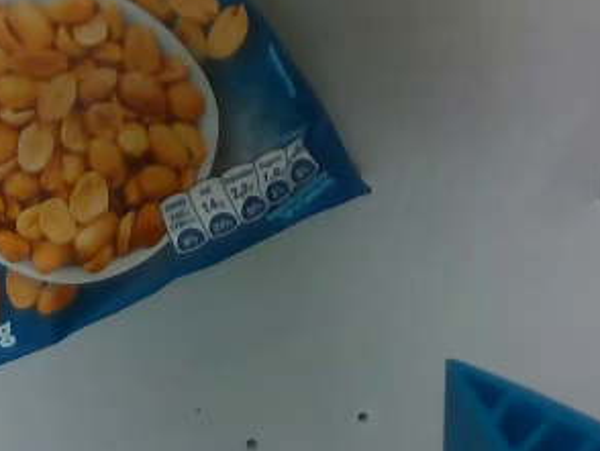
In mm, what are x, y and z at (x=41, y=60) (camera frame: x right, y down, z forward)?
(-65, -42, 313)

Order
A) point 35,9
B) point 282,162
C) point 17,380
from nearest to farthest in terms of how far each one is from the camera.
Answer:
point 35,9
point 282,162
point 17,380

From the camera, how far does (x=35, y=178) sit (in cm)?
32.9

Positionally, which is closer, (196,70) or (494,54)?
(196,70)

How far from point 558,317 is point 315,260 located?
0.078 m

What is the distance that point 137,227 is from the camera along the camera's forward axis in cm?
33.6

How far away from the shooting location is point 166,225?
33.5cm

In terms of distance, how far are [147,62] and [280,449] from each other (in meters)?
0.142

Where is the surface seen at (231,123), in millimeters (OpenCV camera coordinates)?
(-18, -27, 329)

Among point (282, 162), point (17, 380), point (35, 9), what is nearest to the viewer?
point (35, 9)

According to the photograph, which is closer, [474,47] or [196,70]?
[196,70]

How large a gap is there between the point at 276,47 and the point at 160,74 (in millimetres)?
31

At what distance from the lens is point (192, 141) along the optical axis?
32.9 centimetres

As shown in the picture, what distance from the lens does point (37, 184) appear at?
1.082ft

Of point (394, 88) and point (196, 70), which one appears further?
point (394, 88)

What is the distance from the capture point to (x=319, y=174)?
34.2 cm

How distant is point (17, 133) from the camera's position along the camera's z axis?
0.322 m

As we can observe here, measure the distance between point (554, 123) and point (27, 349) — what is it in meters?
0.164

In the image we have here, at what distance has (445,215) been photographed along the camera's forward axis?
37.4 centimetres

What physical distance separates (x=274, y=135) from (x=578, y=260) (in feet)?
0.358

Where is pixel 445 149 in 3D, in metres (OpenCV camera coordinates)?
(0.042, -0.021, 0.366)

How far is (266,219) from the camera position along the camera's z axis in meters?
0.339

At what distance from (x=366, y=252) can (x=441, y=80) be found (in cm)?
5.5
